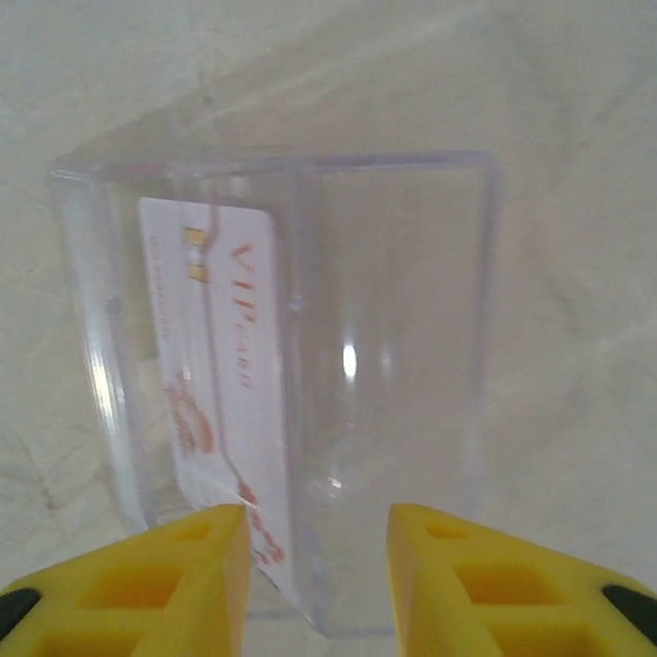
In order to align with the white credit card at (221,370), should the arm translate left or right?
left
